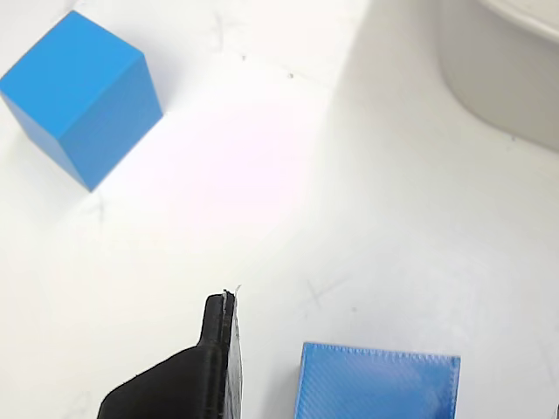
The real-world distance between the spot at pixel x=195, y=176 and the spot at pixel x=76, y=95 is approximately 6.7 cm.
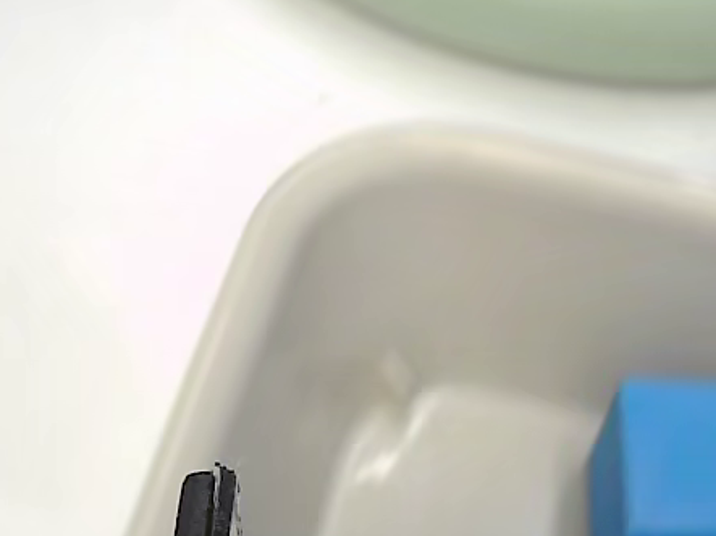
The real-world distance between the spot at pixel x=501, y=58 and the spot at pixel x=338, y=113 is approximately 5.9 cm.
